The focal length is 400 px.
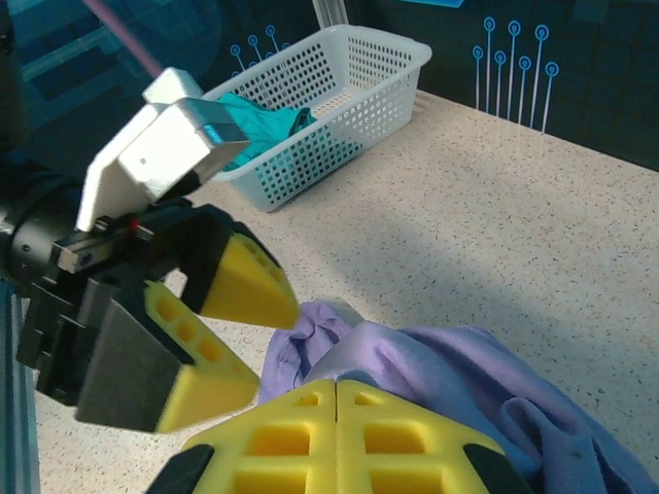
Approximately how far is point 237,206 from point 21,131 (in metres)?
0.425

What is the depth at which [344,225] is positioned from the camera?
0.515 meters

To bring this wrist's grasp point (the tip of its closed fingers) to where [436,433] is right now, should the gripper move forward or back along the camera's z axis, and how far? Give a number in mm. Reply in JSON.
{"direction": "back", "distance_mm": 27}

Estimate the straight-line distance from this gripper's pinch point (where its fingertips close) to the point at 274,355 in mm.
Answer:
307

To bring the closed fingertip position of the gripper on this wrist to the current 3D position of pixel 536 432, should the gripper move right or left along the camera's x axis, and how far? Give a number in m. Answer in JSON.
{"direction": "right", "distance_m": 0.072}

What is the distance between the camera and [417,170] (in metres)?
0.545

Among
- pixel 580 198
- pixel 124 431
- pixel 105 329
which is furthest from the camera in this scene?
pixel 580 198

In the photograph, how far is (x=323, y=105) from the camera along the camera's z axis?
72.7 centimetres

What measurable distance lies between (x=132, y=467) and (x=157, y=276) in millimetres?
274

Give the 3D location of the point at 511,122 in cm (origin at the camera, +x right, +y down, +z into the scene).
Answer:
(25.1, -17.9, 55.8)

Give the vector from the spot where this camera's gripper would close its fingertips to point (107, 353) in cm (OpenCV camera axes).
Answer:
(-8.2, 0.2, 5.2)

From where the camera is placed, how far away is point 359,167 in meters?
0.585

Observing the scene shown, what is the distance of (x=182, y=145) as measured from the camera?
6.33 inches

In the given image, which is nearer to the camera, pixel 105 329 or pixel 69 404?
pixel 105 329

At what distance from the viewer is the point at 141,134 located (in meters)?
0.162

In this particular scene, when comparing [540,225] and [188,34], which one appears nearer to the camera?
[540,225]

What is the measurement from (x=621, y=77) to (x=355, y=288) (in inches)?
13.82

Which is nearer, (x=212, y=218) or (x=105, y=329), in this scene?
(x=105, y=329)

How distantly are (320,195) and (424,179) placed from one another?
0.470ft

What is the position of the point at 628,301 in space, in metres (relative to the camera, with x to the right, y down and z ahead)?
(0.262, 0.044, 0.351)

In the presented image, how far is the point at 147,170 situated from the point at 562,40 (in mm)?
471

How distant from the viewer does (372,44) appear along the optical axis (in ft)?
2.086

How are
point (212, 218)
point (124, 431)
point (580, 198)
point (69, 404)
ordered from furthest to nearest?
point (580, 198), point (124, 431), point (212, 218), point (69, 404)

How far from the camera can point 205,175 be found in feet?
0.608

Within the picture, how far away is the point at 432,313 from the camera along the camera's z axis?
398 millimetres

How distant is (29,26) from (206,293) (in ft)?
1.796

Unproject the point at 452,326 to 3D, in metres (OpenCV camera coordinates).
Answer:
(0.115, 0.072, 0.383)
